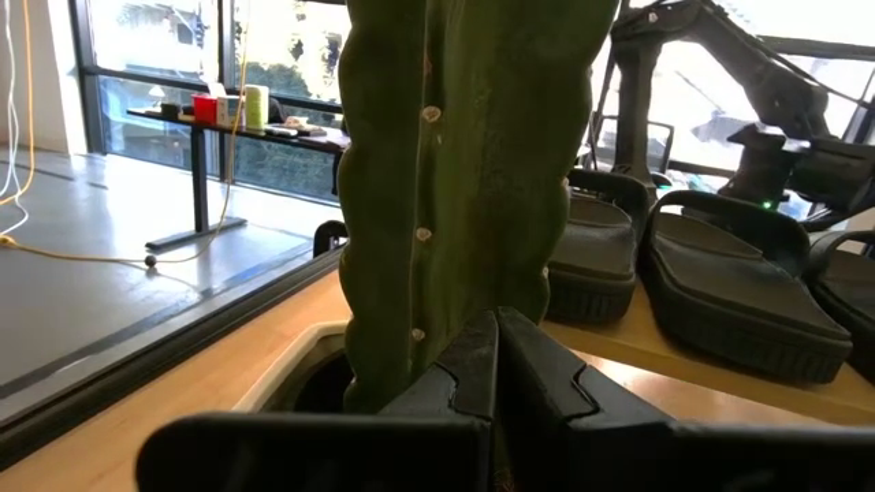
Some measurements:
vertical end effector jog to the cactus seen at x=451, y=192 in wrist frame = up 32 mm
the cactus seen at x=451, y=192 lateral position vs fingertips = left 8 mm
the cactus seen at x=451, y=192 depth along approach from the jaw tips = 7 mm
